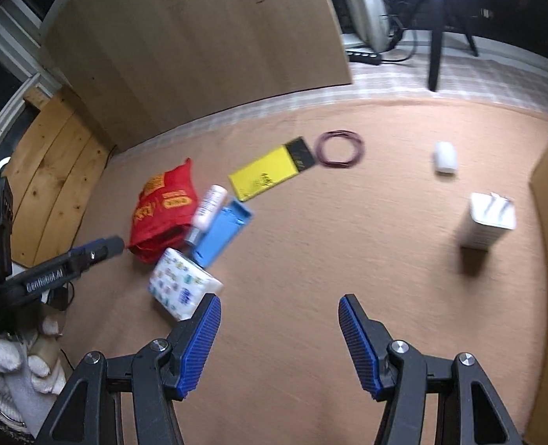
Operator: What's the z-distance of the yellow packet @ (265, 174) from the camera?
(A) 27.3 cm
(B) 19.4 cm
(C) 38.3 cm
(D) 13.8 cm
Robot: A
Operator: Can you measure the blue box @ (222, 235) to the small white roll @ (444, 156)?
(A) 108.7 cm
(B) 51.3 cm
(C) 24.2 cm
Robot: C
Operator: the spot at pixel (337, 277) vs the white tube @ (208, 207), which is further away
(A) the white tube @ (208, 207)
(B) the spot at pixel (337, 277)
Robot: A
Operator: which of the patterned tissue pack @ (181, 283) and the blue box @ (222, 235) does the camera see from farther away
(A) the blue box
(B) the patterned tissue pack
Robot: A
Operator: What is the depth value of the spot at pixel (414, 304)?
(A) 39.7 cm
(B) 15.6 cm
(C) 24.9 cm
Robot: B
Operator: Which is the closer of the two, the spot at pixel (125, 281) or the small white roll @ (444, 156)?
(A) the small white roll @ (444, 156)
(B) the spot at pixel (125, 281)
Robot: A
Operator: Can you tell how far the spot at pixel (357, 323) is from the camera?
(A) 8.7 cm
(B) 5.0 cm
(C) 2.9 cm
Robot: A
